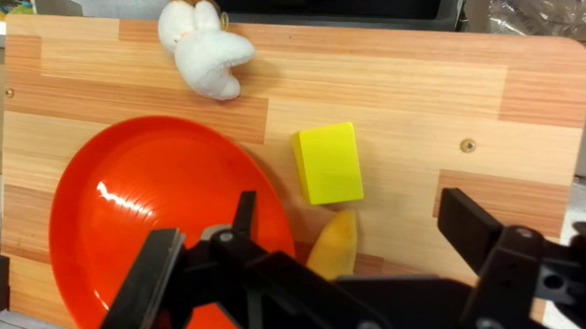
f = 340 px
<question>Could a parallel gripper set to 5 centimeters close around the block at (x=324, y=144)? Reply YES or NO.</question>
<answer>YES</answer>
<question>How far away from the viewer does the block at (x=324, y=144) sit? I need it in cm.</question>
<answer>I'd say 19.9 centimeters.</answer>
